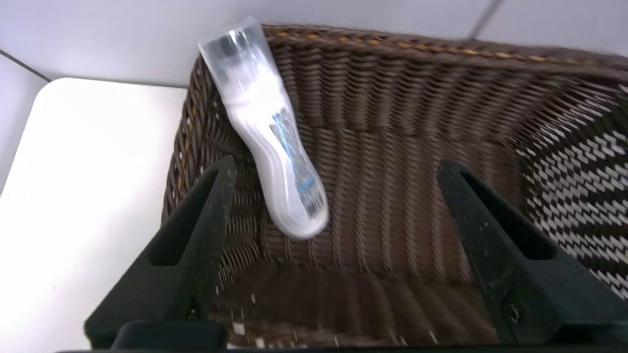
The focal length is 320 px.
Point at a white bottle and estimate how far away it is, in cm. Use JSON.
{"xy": [234, 50], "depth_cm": 18.6}
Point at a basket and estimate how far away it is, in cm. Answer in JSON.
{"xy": [408, 101], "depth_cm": 25.3}
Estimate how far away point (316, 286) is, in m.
0.234
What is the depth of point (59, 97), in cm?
33.1
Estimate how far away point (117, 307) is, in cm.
6.4
